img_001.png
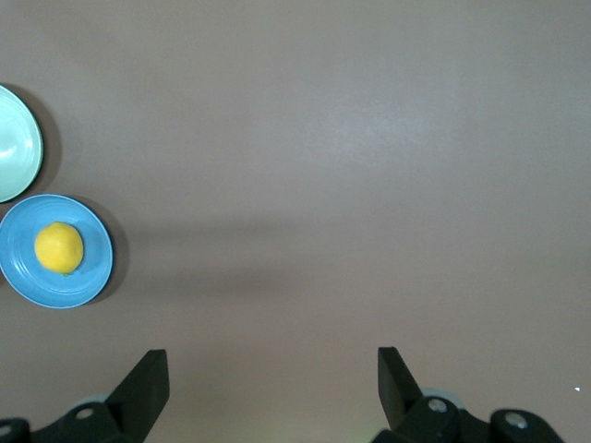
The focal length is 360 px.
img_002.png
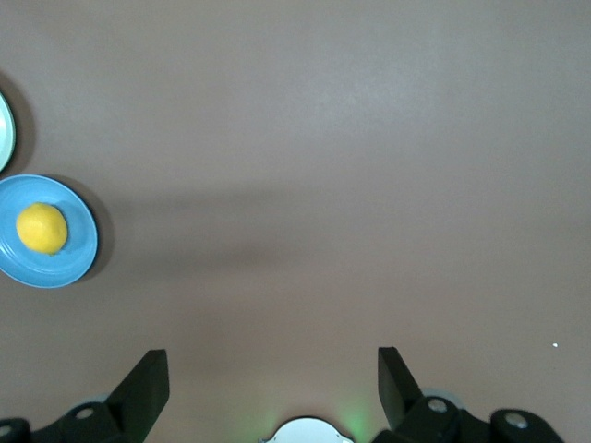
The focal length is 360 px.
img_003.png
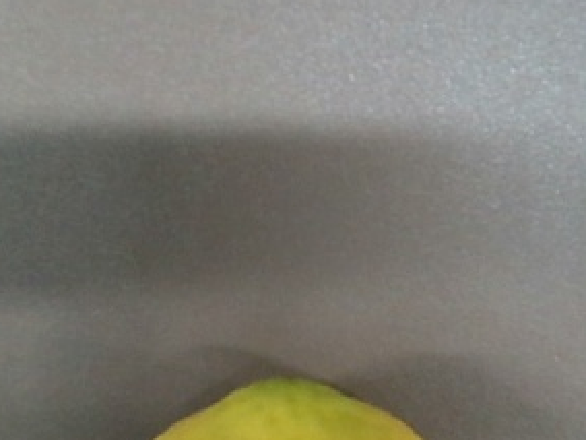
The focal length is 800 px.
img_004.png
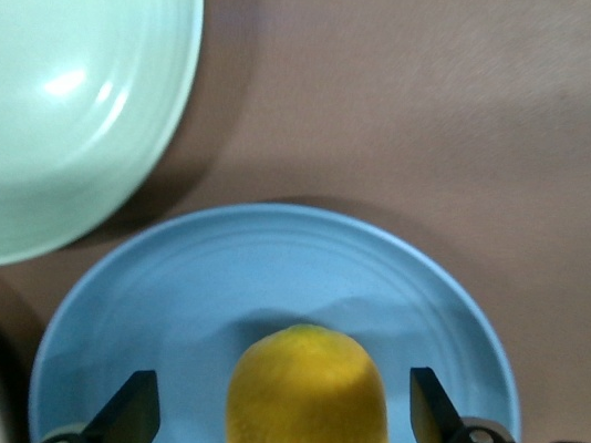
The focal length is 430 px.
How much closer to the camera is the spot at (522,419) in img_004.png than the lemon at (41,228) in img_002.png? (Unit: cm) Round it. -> 37
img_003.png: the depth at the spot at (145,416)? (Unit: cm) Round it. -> 15
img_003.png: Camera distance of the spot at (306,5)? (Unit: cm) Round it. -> 14
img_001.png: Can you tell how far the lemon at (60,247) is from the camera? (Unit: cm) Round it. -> 56
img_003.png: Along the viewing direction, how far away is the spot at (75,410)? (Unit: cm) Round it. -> 15
